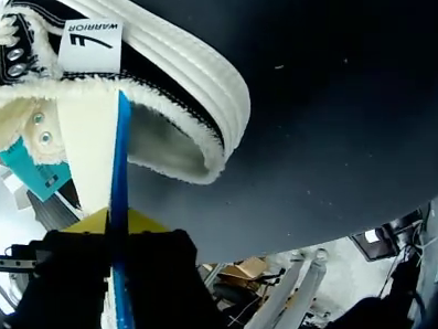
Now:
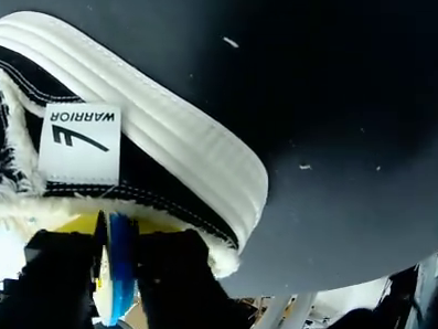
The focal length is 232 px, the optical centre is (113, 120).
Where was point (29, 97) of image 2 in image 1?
[51, 24]
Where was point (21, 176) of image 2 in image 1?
[43, 68]
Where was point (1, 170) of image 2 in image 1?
[27, 69]
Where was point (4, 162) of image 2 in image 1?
[30, 64]
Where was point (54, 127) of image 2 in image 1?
[71, 35]
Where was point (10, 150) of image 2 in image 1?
[35, 56]
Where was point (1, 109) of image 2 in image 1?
[28, 33]
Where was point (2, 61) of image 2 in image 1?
[29, 2]
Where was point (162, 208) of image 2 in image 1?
[154, 89]
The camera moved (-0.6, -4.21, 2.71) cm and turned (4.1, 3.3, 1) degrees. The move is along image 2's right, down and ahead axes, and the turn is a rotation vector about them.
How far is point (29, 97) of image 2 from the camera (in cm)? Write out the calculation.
Match in image 1: (51, 24)
Lens distortion: too large to triangulate
Depth by eye ≈ 11.7 cm
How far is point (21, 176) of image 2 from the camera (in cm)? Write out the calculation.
Match in image 1: (43, 68)
Lens distortion: too large to triangulate
Depth by eye ≈ 9.2 cm
